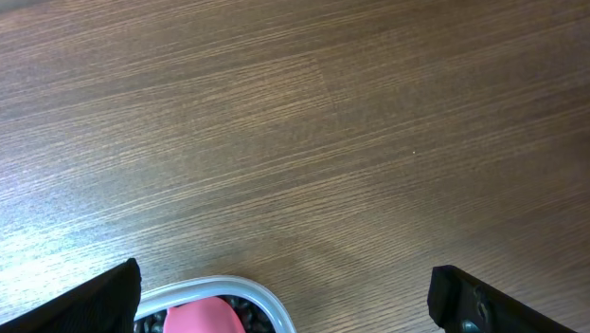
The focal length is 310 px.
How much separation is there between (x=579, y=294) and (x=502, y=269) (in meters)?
0.065

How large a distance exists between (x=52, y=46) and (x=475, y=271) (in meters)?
0.435

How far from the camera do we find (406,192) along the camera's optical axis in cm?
27.0

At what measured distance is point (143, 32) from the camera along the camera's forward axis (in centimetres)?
28.9

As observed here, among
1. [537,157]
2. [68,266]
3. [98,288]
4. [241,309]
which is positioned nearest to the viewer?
[98,288]

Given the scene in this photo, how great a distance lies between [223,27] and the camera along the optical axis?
29.1 centimetres

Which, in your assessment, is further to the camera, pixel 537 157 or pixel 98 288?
pixel 537 157

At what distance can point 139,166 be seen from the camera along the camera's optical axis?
269 millimetres

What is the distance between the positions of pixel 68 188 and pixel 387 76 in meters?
0.305

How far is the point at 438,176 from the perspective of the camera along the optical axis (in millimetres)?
272

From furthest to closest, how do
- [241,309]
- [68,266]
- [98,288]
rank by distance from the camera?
[68,266], [241,309], [98,288]

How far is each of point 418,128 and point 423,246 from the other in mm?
103

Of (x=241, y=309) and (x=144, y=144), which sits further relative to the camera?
(x=144, y=144)

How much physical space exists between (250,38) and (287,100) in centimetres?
7.1

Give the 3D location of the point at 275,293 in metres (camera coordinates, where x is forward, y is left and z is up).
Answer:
(0.255, 0.017, -0.106)

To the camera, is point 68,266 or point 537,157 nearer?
point 68,266

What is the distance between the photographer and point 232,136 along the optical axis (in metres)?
0.275

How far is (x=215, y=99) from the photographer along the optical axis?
280mm

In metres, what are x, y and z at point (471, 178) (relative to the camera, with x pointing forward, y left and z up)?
(0.273, -0.156, -0.011)

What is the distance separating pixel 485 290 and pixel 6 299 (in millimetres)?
347

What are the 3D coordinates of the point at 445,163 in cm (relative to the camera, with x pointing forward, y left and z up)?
(27.4, -13.4, 0.3)

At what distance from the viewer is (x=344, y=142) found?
0.903 feet

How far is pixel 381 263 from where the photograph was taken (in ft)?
0.852
